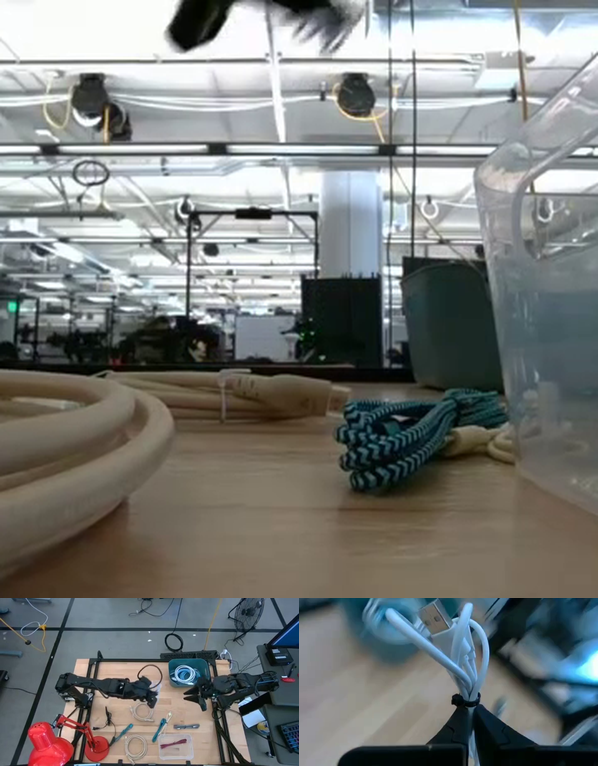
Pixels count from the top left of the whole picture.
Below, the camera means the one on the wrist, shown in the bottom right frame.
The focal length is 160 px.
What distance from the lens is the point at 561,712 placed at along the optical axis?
0.562 m

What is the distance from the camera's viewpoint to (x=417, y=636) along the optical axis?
78 millimetres

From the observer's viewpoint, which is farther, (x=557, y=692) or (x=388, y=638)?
(x=557, y=692)

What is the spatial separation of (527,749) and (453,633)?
0.068 meters

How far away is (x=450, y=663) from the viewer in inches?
3.37

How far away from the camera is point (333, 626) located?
40.5 cm

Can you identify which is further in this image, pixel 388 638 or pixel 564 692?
pixel 564 692

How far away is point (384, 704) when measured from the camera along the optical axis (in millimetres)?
364

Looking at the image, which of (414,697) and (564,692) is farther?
(564,692)

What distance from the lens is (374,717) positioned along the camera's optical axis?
0.343m

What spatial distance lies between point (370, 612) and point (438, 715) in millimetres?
295

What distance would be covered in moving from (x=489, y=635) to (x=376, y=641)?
0.339 metres

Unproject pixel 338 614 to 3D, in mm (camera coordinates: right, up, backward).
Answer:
(-282, 173, -425)

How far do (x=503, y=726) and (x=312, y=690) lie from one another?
1.257 ft

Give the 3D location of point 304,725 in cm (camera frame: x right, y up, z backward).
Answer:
(-25.3, -7.7, -29.5)

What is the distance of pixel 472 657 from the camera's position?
10.0 centimetres

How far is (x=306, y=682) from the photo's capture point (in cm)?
32.7
